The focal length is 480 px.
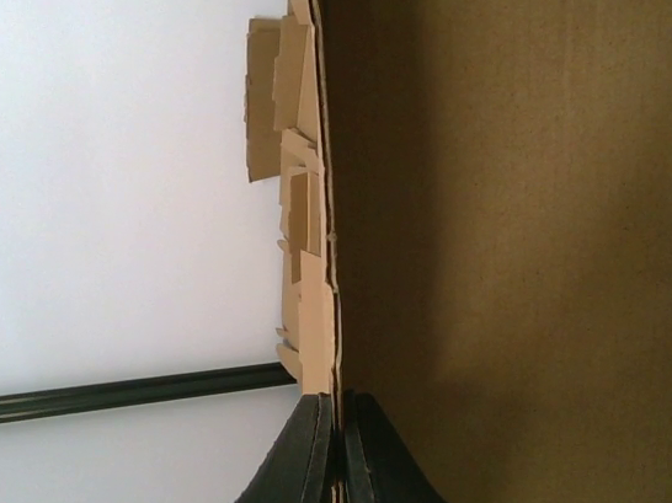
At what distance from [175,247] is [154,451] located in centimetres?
29.9

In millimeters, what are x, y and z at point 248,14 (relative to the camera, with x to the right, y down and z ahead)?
(-95, -256, 514)

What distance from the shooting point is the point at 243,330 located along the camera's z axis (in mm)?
766

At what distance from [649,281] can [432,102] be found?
80 mm

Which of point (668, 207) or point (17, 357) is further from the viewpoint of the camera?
point (17, 357)

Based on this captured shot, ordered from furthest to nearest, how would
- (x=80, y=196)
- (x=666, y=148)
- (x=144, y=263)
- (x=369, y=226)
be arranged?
(x=144, y=263) > (x=80, y=196) > (x=666, y=148) > (x=369, y=226)

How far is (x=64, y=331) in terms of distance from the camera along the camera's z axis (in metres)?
0.668

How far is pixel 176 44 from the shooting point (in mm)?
510

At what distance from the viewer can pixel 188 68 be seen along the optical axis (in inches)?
20.78

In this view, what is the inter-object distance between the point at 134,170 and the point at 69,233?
11.7 cm

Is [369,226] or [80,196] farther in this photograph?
[80,196]

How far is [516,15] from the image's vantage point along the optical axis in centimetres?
10.8

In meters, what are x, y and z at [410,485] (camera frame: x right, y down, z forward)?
(0.009, 0.029, 0.060)

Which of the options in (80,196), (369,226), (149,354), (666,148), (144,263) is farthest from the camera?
(149,354)

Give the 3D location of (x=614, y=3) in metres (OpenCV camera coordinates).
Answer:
(0.067, -0.059, 0.113)

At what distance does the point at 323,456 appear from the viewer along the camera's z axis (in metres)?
0.069

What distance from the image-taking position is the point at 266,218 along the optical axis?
66.6 centimetres

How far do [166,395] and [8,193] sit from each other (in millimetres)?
377

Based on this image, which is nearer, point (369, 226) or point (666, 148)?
point (369, 226)

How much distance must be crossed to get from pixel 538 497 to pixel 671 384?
0.052m

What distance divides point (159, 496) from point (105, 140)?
1.517 feet

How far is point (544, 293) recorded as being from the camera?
12.0 centimetres

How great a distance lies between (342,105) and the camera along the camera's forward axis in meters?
0.100
